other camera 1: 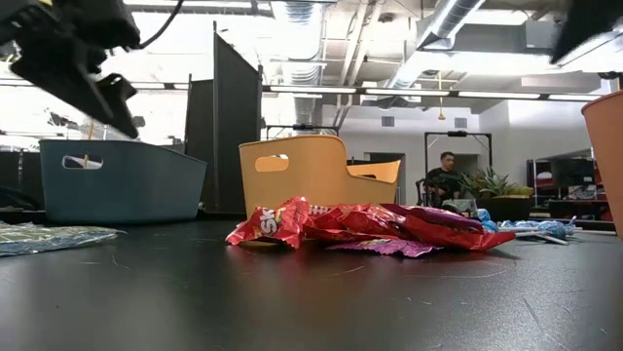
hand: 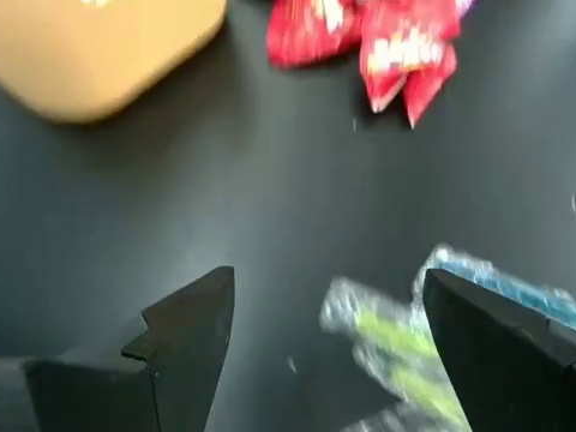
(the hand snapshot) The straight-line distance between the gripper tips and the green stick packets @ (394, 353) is 11.7 centimeters.
